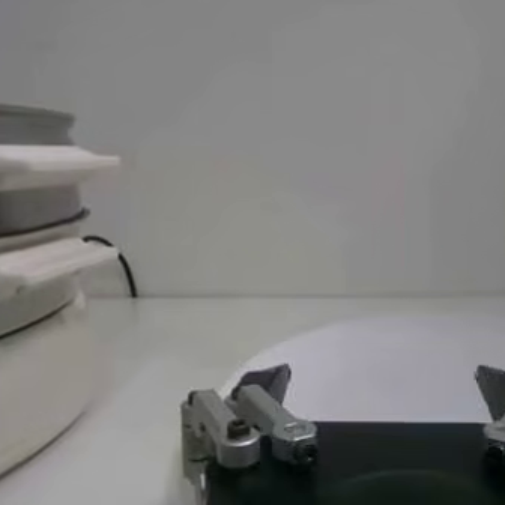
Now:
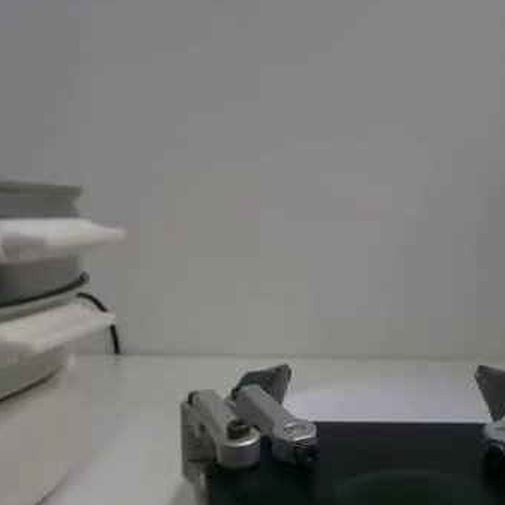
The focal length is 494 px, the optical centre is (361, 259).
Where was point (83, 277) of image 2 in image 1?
[84, 211]
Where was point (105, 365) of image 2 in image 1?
[121, 308]
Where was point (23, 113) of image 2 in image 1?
[18, 51]
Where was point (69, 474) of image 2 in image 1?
[87, 411]
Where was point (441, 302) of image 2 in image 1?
[462, 237]
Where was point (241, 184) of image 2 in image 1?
[248, 118]
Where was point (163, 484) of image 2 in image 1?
[179, 420]
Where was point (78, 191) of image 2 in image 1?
[70, 117]
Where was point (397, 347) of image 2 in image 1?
[417, 285]
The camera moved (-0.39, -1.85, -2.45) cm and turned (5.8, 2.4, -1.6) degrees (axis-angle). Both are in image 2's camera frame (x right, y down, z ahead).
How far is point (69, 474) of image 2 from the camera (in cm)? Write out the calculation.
Same point in image 1: (87, 411)
Lens distortion: small
With the camera's turn undone = (87, 411) rotated by (-5.8, -2.4, 1.6) degrees = (43, 464)
Shift in x = 43 − 69 = -26 px
Pixels from centre = 43 − 361 = -318 px
Depth = (focal length × move right − pixels from centre × move ahead) ÷ shift = (494 × (-0.39) − (-318) × (-2.45)) ÷ (-26) = (-192.66 − 779.1) ÷ (-26) = -971.76 ÷ (-26) = 37.4 cm
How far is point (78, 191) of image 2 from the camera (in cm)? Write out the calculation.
Same point in image 1: (70, 117)
Lens distortion: small
With the camera's turn undone = (70, 117) rotated by (-5.8, -2.4, 1.6) degrees = (52, 159)
Shift in y = 159 − 191 = -32 px
Pixels from centre = 159 − 259 = -100 px
Depth = (focal length × move down − pixels from centre × move ahead) ÷ shift = (494 × (-1.85) − (-100) × (-2.45)) ÷ (-32) = (-913.9 − 245) ÷ (-32) = -1158.9 ÷ (-32) = 36.2 cm
